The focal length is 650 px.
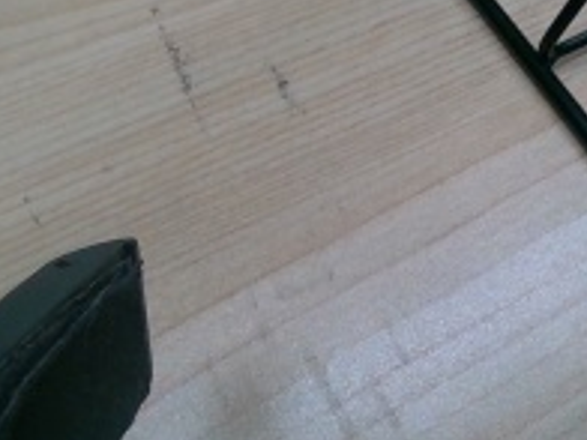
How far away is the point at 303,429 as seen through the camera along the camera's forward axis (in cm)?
12.7

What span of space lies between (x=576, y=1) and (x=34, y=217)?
0.14 metres

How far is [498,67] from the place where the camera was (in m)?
0.15

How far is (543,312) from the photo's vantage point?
12.7cm

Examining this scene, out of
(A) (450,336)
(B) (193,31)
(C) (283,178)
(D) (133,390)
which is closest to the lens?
(D) (133,390)

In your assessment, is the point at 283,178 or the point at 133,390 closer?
the point at 133,390

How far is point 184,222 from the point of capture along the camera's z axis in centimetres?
14.9

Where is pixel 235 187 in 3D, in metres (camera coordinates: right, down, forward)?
(-0.013, -0.007, 0.150)

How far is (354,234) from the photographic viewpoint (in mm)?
141

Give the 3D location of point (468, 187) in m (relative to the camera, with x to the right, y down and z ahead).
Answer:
(0.039, -0.007, 0.141)

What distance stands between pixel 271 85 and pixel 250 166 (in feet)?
0.07

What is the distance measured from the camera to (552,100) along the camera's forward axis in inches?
5.71

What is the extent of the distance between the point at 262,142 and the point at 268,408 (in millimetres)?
61

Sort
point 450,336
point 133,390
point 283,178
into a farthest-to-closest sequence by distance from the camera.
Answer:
point 283,178, point 450,336, point 133,390

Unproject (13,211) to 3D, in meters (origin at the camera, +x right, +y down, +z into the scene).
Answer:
(-0.064, -0.002, 0.157)

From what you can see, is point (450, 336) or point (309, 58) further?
point (309, 58)

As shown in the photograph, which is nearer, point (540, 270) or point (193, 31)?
point (540, 270)

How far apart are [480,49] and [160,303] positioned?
96 mm

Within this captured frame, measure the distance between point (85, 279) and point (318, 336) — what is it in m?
0.06

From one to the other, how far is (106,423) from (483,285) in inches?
3.14

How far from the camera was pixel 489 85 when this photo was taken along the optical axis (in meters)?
0.15

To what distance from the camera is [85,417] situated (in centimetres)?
7.9

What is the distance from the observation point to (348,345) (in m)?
0.13
